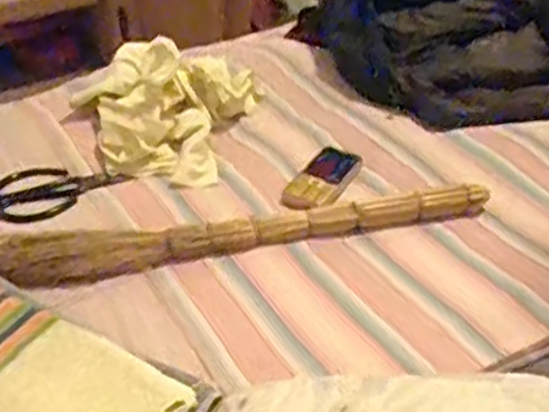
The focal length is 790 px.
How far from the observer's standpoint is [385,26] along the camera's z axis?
46.69 inches

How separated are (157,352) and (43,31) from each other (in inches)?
44.48

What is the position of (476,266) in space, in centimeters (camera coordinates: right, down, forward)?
(21.7, 6.5, 84.9)

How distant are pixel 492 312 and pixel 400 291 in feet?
0.310

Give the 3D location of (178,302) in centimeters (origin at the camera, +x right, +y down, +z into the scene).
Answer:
(-10.1, 10.1, 82.8)

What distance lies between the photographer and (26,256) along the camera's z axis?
858 millimetres

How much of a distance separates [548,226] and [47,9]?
3.860ft

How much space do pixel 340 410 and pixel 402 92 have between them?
634 millimetres

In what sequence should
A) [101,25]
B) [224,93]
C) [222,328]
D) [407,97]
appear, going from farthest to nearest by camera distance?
[101,25] → [407,97] → [224,93] → [222,328]

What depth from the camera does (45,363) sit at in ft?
2.401

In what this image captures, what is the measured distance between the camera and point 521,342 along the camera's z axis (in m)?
0.768

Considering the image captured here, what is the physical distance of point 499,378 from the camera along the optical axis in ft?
2.106

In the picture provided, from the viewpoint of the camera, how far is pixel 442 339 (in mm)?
766

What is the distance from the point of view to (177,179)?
0.959 metres

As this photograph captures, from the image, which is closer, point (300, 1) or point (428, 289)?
point (428, 289)

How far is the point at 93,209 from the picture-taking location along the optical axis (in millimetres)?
952

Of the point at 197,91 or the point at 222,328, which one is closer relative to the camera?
the point at 222,328

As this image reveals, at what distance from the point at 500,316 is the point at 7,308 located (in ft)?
1.608

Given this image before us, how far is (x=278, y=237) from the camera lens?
0.879 metres

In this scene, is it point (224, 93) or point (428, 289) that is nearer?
point (428, 289)

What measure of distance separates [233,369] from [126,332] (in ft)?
0.385

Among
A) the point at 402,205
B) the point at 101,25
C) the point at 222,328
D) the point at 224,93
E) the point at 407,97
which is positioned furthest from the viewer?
the point at 101,25

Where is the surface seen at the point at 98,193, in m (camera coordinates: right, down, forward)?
(-0.217, -0.016, 0.975)
